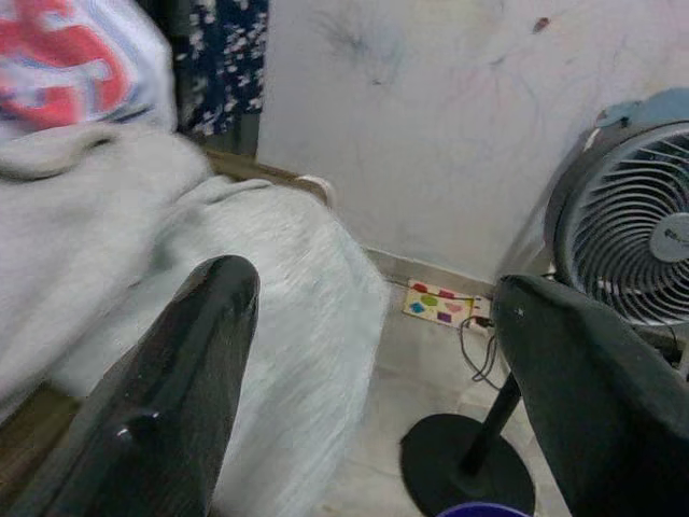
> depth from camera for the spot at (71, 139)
About 7.4 in.
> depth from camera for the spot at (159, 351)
About 2.5 in.
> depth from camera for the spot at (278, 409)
About 7.8 in.
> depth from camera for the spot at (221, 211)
About 8.7 in.
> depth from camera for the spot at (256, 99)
About 41.1 in.
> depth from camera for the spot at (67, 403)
About 5.8 in.
